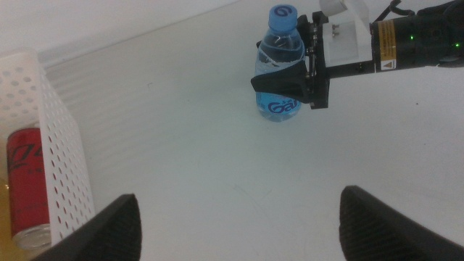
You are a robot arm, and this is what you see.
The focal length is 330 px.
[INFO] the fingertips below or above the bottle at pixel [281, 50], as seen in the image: Below.
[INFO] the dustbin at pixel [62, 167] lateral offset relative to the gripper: 175 millimetres left.
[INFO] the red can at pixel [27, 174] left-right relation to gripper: Left.
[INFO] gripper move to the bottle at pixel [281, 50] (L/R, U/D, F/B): 53 millimetres right / 23 millimetres up / 283 millimetres forward.
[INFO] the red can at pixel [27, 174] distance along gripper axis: 241 millimetres.
